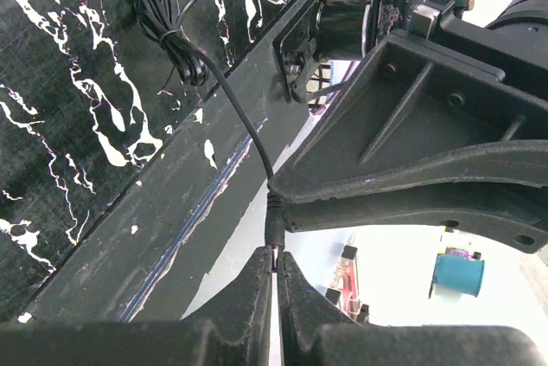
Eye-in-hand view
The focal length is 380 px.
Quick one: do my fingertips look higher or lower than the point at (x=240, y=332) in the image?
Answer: The fingertips are higher in the image.
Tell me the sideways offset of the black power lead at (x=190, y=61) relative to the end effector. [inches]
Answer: Best guess: 2 inches left.
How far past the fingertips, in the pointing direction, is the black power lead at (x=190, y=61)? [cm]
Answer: Roughly 14 centimetres ahead of the tips.
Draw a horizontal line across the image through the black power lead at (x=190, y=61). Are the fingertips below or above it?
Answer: The fingertips appear below the black power lead at (x=190, y=61) in the image.
